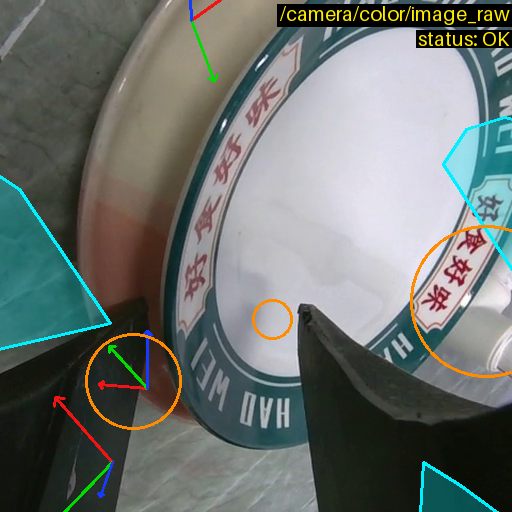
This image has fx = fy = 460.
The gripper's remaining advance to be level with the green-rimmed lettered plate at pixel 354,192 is 5.6 centimeters.
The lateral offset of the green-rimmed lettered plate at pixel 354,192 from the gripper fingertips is 5.2 centimeters right.
